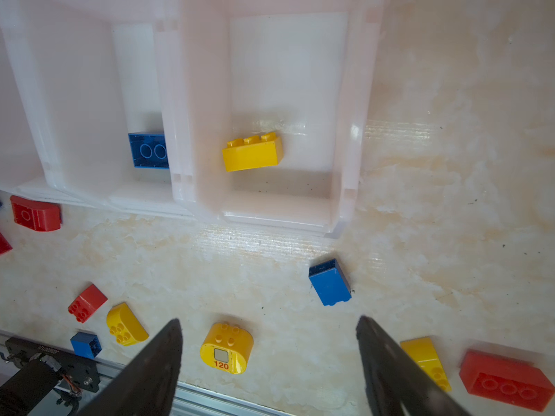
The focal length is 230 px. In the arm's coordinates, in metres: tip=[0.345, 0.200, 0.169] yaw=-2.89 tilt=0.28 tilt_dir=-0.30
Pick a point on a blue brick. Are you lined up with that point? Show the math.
Blue brick: pixel (325, 275)
Spot straight below the gripper: (298, 218)
Gap right in the image ≈ 0.028 m
Gap up in the image ≈ -0.069 m
Image right, in the arm's axes = (cos(yaw), sin(yaw)) = (cos(-2.89), sin(-2.89)) = (-0.969, -0.249)
Image up, in the arm's axes = (-sin(yaw), cos(yaw)) = (0.249, -0.969)
Move = gap right × image right + gap up × image up = 0.028 × (-0.969, -0.249) + (-0.069) × (0.249, -0.969) = (-0.044, 0.060) m
Target = tip + move = (0.345, 0.200) + (-0.044, 0.060) = (0.301, 0.260) m
Distance to move = √((-0.044)² + 0.060²) = 0.074 m
Lined up (within 0.02 m)? 0.074 ≥ 0.02, so no
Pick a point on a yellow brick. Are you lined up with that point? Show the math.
Yellow brick: pixel (253, 152)
Spot straight below the gripper: (298, 218)
Gap right in the image ≈ -0.040 m
Gap up in the image ≈ 0.050 m
Image right, in the arm's axes = (cos(yaw), sin(yaw)) = (cos(-2.89), sin(-2.89)) = (-0.969, -0.249)
Image up, in the arm's axes = (-sin(yaw), cos(yaw)) = (0.249, -0.969)
Move = gap right × image right + gap up × image up = -0.040 × (-0.969, -0.249) + 0.050 × (0.249, -0.969) = (0.051, -0.038) m
Target = tip + move = (0.345, 0.200) + (0.051, -0.038) = (0.396, 0.162) m
Distance to move = √(0.051² + (-0.038)²) = 0.064 m
Lined up (within 0.02 m)? 0.064 ≥ 0.02, so no
